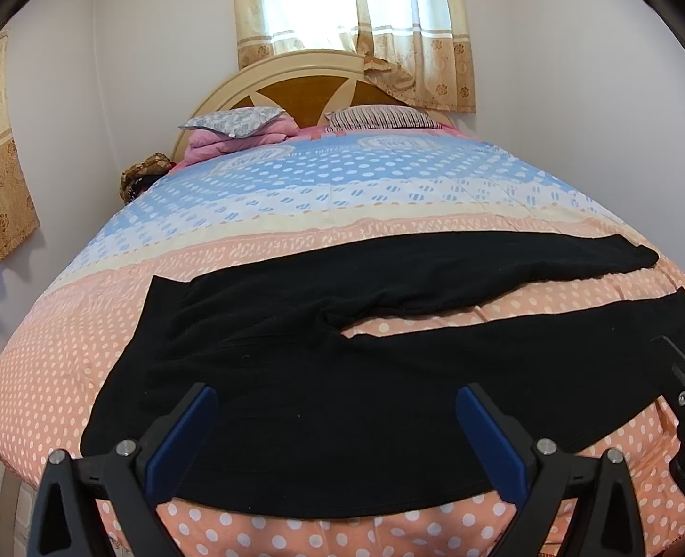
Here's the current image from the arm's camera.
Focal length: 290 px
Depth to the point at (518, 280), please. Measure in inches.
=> 10.6
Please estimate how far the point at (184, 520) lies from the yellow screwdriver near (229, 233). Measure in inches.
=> not in view
